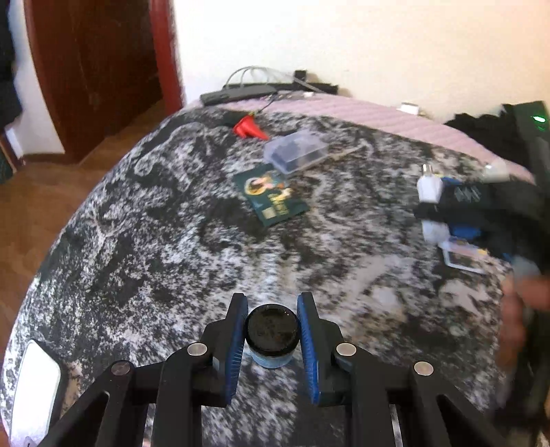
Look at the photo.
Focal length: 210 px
Operator: how far away is the surface at 218,262 from the camera in this shot
I need it in centimeters. Roughly is fine.
Robot: 21 cm.
Operator: Find the depth of the surface at 423,331. I need it in centimeters. Roughly is fine.
Robot: About 16 cm from the camera.
Operator: At which pixel can you see the black-and-white mottled blanket, and how far away, in centimeters?
Robot: 172,241, 22 cm
